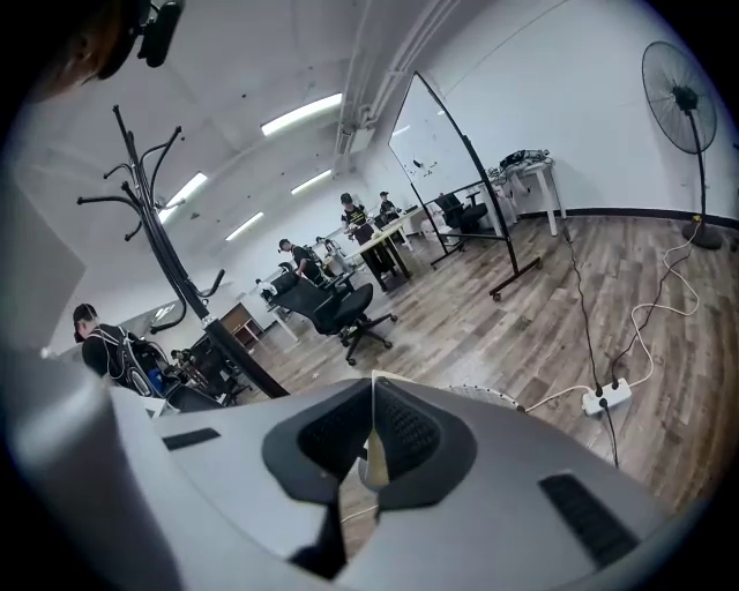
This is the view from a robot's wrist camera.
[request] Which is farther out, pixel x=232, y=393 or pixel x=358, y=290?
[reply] pixel x=232, y=393
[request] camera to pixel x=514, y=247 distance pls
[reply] 5.2 feet
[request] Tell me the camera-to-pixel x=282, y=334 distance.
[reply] 13.1 feet
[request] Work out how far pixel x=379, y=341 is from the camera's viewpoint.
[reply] 5.4 feet
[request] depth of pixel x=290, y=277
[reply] 5.7 feet
